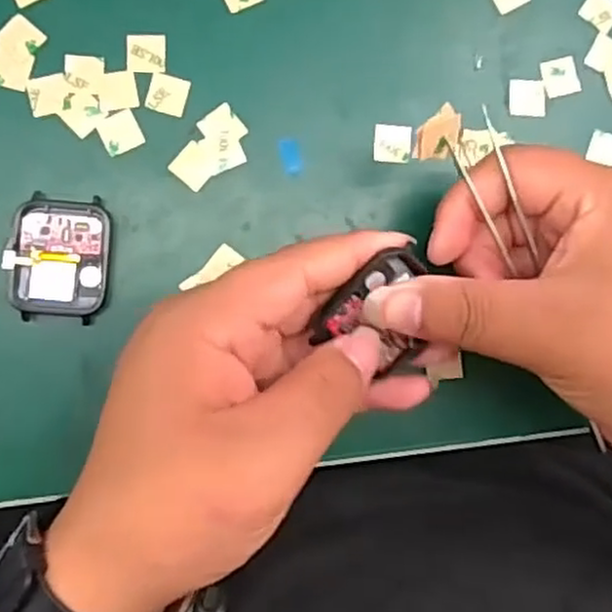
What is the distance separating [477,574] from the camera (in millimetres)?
277

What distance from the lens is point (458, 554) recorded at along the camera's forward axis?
283 millimetres

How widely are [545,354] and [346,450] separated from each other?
0.335 feet

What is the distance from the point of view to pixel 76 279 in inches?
10.82

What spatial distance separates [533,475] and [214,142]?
0.207 meters

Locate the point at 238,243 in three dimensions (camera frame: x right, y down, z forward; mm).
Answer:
(-28, -26, 289)

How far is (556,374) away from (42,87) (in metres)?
0.218

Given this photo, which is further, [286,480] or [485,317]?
[485,317]

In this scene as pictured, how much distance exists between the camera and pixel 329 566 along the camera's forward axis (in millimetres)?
274

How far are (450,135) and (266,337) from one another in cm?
9.4

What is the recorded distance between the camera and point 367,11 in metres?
0.294

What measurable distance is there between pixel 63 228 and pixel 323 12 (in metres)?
0.139

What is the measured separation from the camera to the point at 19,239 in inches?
10.51

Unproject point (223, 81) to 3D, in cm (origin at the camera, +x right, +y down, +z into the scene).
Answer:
(-3.4, -9.3, 28.6)

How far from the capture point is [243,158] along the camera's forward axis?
288 millimetres

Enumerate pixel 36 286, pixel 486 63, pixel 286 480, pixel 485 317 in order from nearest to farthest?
pixel 286 480, pixel 485 317, pixel 36 286, pixel 486 63

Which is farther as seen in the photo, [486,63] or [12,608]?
[486,63]

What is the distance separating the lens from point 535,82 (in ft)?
1.000

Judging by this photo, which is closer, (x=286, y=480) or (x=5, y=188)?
(x=286, y=480)

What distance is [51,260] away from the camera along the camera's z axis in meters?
0.272

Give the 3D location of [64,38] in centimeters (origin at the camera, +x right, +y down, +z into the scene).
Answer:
(-9.7, -10.8, 27.5)

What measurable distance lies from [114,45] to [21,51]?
0.037 m

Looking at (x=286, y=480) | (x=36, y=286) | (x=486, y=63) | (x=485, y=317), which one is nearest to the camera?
(x=286, y=480)
